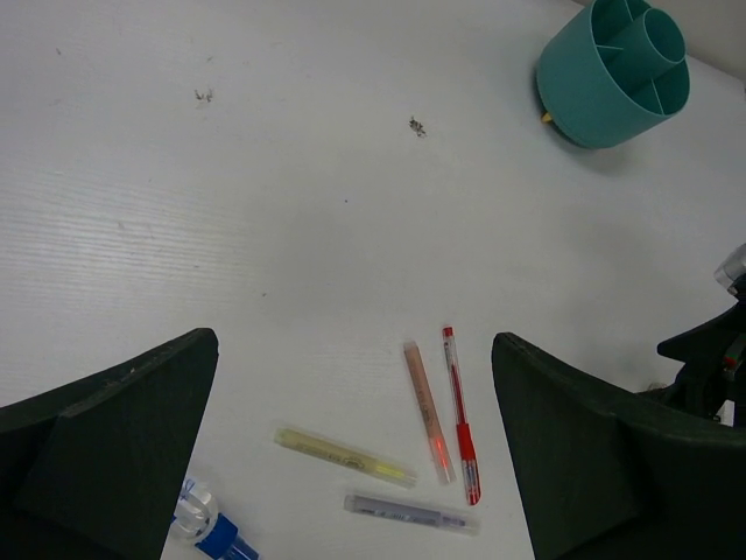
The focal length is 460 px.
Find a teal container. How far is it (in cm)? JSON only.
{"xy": [612, 72], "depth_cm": 47.1}
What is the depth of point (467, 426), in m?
0.393
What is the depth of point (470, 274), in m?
0.433
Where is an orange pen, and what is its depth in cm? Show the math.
Pixel: (447, 475)
Opposite edges: (408, 342), (448, 482)
Size in pixels = sqrt((448 - 408)**2 + (482 - 342)**2) = 146 px
Physical size ~ 12.1 cm
Depth = focal length * physical size / size in pixels = 460 * 12.1 / 146 = 38.1 cm
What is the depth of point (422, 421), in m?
0.381
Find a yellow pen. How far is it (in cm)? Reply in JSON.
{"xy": [315, 446], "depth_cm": 33.3}
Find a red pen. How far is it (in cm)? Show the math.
Pixel: (472, 484)
Opposite edges: (448, 326), (475, 503)
Size in pixels = sqrt((475 - 448)**2 + (503 - 326)**2) = 179 px
Physical size ~ 15.0 cm
Depth = focal length * physical size / size in pixels = 460 * 15.0 / 179 = 38.5 cm
